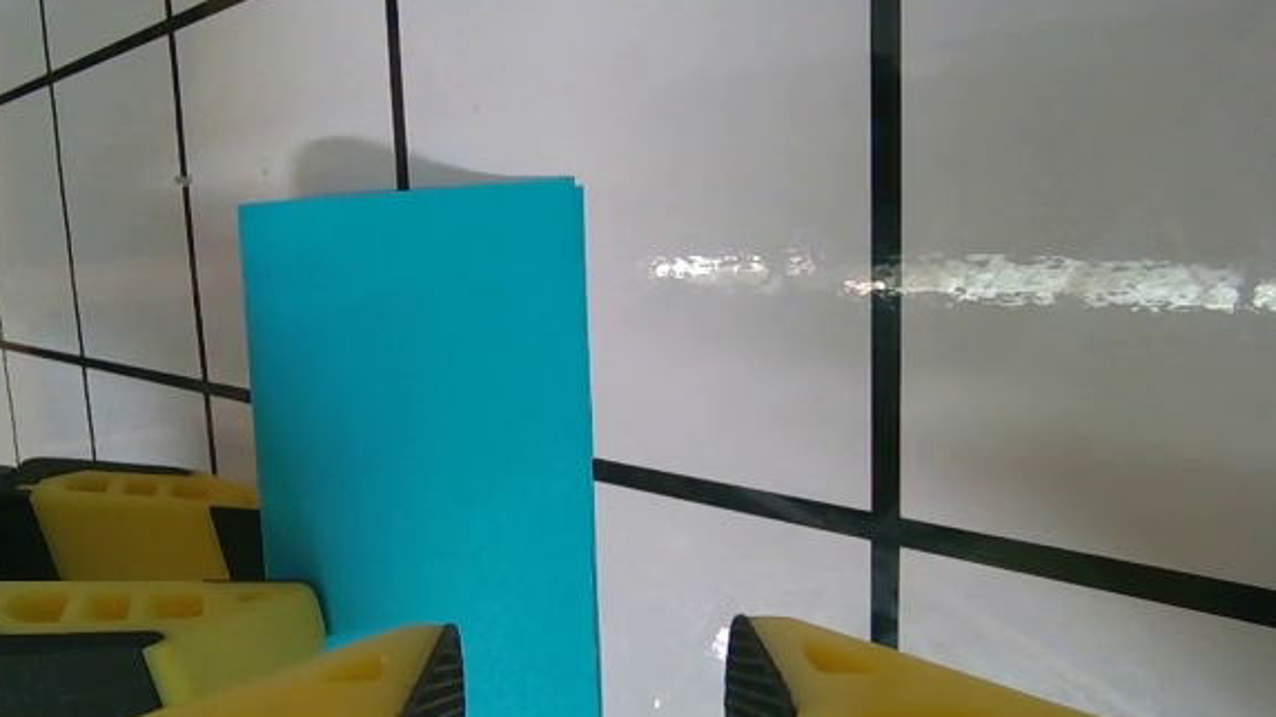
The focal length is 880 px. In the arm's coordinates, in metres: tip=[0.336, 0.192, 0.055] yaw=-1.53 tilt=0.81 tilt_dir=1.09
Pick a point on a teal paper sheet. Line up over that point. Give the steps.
Teal paper sheet: pixel (421, 375)
Where the gripper would land: (804, 556)
Error right in the image: about -0.078 m
Error up in the image: about 0.021 m
Image right, in the arm's axes = (cos(yaw), sin(yaw)) = (cos(-1.53), sin(-1.53)) = (0.041, -0.999)
Image up, in the arm's axes = (-sin(yaw), cos(yaw)) = (0.999, 0.041)
Move = error right * image right + error up * image up = -0.078 * (0.041, -0.999) + 0.021 * (0.999, 0.041) = (0.018, 0.079) m
New position = tip + move = (0.336, 0.192) + (0.018, 0.079) = (0.354, 0.271) m
Distance to move = sqrt(0.018^2 + 0.079^2) = 0.081 m
Already lined up (within 0.02 m)? 0.081 >= 0.02, so no
